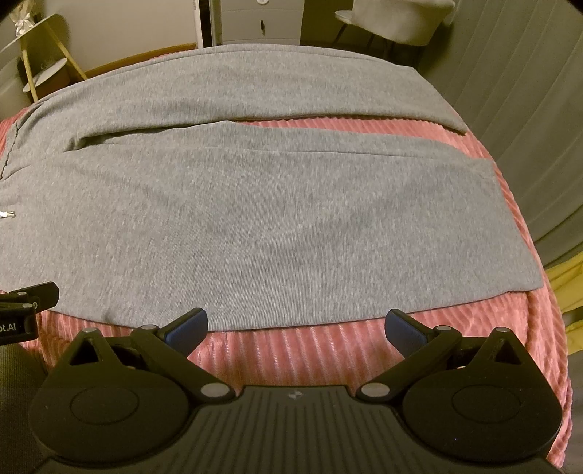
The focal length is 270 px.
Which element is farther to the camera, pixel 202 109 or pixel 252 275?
pixel 202 109

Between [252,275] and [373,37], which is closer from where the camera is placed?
[252,275]

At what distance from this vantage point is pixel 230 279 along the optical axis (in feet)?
0.845

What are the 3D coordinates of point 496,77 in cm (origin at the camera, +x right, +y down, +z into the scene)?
(93.9, -79.9, 82.1)

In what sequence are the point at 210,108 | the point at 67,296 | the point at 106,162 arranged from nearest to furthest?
the point at 67,296 → the point at 106,162 → the point at 210,108

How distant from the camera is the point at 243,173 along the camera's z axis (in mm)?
290

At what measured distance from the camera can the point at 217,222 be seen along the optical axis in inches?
10.87

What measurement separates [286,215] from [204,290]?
0.383 ft

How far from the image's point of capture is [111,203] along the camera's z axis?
0.261 metres

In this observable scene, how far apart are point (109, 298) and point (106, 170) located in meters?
0.161

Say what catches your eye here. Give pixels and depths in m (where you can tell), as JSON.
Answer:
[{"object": "pale chair", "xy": [393, 18]}, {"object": "white cabinet", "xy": [260, 19], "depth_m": 1.035}, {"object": "pink ribbed bedspread", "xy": [309, 350], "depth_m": 0.238}]

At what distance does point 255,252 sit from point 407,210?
0.191 metres

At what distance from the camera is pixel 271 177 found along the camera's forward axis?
0.298 metres

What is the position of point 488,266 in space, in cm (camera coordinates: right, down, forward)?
(25.8, 2.4, 29.9)

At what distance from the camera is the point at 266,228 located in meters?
0.284

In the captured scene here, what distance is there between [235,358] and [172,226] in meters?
0.149

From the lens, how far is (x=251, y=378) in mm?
218

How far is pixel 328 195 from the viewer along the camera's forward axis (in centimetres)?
30.7
